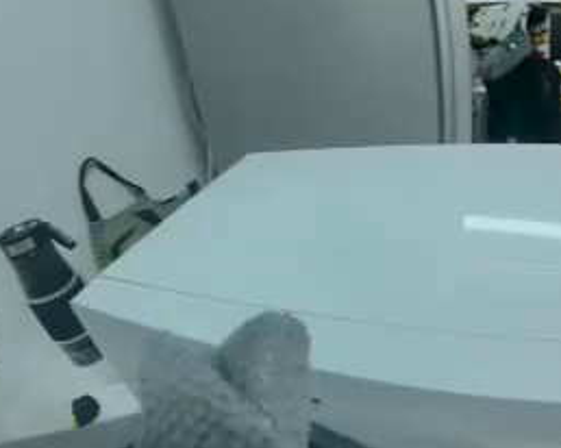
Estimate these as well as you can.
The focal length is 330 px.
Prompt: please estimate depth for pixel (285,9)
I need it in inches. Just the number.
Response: 22.7

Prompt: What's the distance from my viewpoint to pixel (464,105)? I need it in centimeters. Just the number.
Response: 58.8

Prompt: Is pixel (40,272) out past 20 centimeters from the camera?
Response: yes

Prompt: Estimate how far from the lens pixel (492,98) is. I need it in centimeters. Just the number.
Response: 150.8

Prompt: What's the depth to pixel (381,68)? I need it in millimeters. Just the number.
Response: 598

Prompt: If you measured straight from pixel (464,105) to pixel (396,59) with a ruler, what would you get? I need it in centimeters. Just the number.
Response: 15.8

